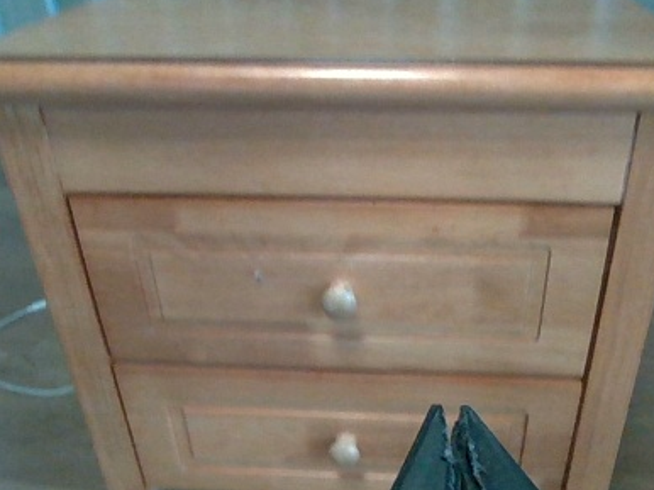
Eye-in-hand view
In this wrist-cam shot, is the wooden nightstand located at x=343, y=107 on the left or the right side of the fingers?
left

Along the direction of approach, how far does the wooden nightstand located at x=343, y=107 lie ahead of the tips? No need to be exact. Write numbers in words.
thirty-two centimetres

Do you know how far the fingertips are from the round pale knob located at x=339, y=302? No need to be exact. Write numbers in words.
thirty-seven centimetres

